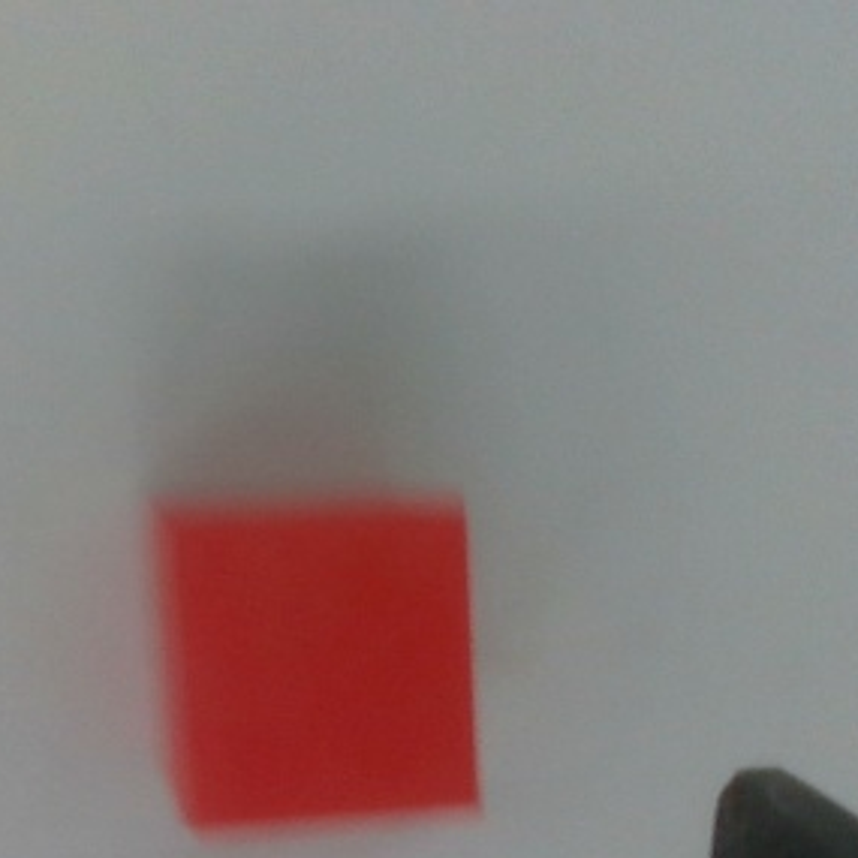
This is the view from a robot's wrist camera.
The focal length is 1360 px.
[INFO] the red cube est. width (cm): 5
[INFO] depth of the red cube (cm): 21
